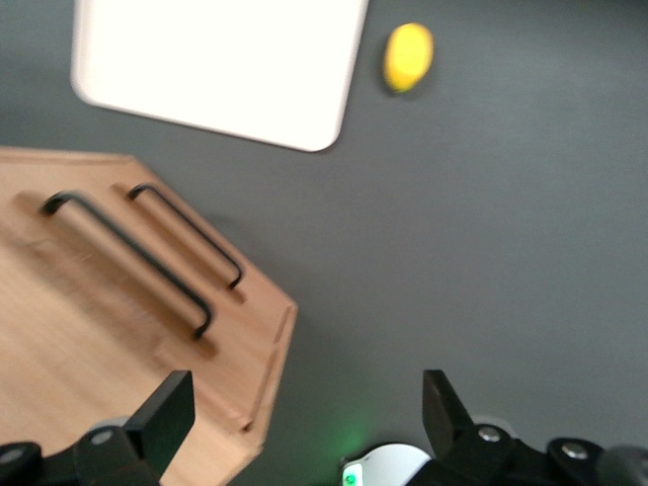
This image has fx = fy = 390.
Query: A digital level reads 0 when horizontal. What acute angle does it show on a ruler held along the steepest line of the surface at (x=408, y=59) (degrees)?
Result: 7 degrees
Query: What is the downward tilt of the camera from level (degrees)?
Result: 77 degrees
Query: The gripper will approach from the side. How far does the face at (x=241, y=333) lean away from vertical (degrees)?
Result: 3 degrees
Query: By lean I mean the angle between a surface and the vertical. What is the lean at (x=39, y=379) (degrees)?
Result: 28 degrees
